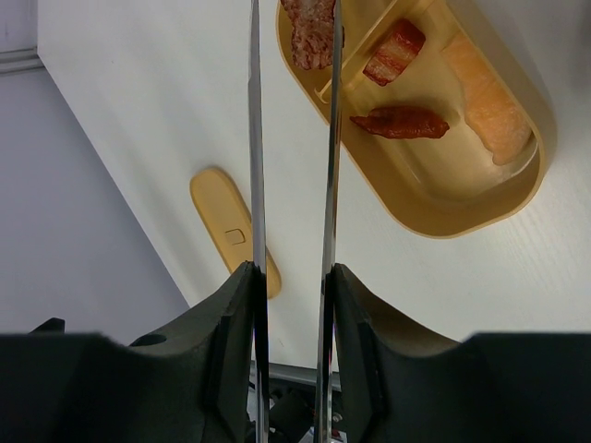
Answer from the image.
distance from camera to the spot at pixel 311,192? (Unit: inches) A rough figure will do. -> 14 inches from the camera.
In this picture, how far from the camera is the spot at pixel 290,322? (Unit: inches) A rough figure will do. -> It's about 19 inches away.
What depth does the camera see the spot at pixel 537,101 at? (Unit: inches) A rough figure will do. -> Approximately 7 inches.
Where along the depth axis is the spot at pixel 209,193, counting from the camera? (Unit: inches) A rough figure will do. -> Around 18 inches.
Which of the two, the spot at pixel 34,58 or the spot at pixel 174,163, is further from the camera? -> The spot at pixel 34,58, it's more distant.
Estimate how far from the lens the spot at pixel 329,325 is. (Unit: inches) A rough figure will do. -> Estimated at 5 inches.
